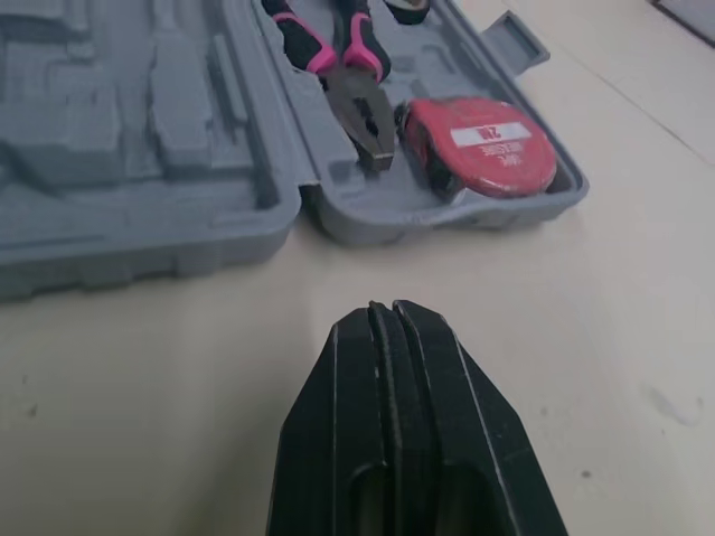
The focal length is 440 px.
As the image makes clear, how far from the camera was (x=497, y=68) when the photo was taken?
0.216 metres

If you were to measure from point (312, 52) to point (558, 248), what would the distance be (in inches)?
5.50

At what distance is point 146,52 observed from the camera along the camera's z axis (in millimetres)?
176

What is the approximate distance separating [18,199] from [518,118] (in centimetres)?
19.2

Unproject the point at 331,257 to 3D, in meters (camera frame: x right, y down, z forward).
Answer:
(-0.009, -0.004, 0.154)

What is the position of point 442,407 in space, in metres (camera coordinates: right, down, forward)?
(0.012, 0.020, 0.061)

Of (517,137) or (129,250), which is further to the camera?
(517,137)

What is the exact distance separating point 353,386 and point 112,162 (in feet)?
0.391

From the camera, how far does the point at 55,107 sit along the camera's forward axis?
0.145m

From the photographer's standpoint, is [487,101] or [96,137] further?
[487,101]

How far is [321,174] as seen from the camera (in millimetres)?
152

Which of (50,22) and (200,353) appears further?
(50,22)

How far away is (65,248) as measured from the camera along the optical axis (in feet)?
0.385

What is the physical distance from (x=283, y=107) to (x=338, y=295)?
8.1 cm

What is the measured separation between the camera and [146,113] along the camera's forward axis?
15.9 centimetres

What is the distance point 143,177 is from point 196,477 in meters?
0.093

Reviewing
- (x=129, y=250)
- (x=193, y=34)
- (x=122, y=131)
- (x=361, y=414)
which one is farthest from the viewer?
(x=193, y=34)

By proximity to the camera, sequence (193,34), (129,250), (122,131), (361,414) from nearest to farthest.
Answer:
(361,414) → (129,250) → (122,131) → (193,34)

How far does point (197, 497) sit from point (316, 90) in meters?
0.152

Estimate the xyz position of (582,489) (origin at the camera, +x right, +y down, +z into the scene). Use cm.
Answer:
(7.1, 6.9, 13.6)

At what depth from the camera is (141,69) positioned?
0.170 metres

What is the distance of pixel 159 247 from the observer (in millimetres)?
125

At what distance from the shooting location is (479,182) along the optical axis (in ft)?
0.565
